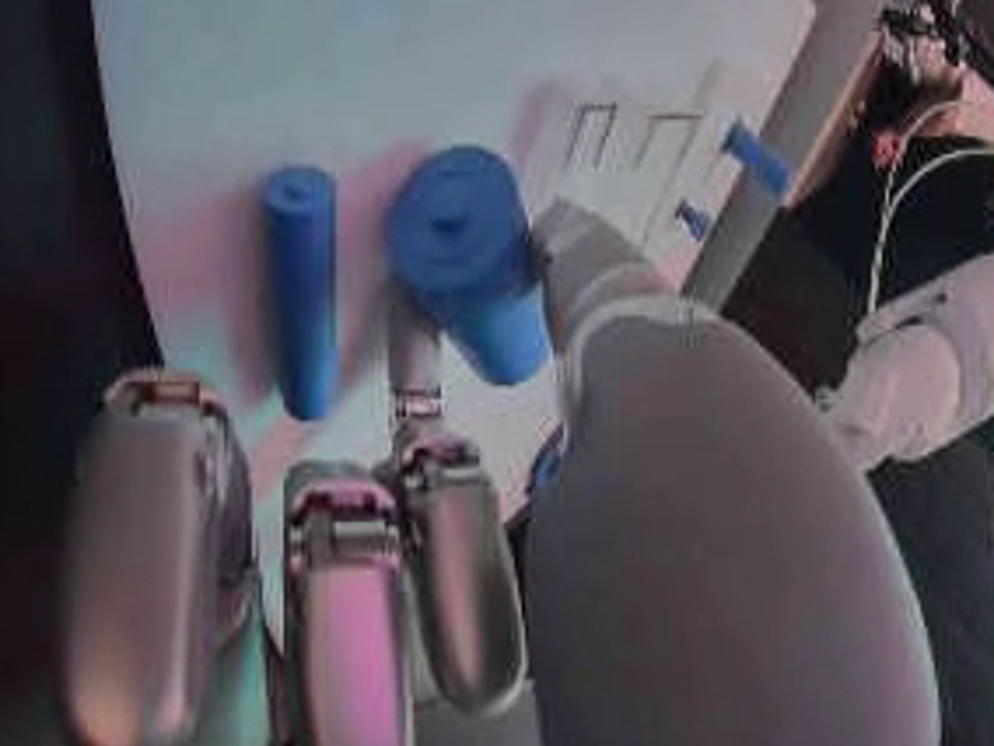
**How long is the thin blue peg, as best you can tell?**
About 4.8 cm.

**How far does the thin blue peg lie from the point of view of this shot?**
It's 8.5 cm away.

